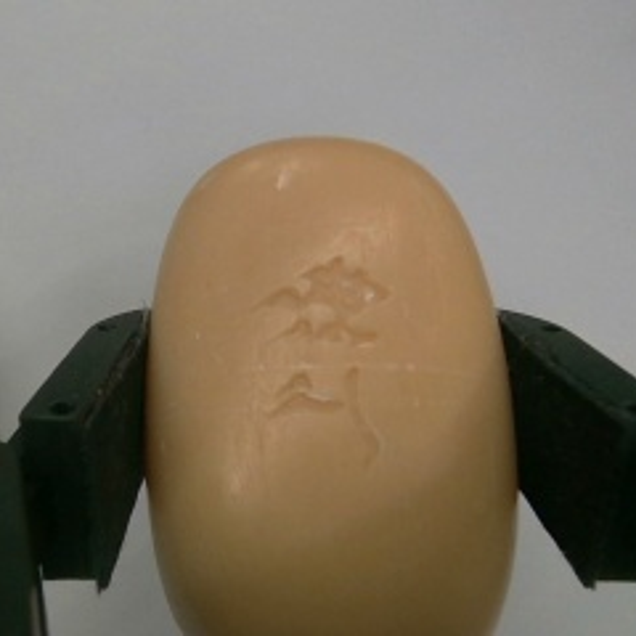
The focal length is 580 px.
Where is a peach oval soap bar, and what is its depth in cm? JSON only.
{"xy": [332, 480], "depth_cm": 7.2}
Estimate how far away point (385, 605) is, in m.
0.071
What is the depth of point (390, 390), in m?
0.076
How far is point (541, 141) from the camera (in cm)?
23.0
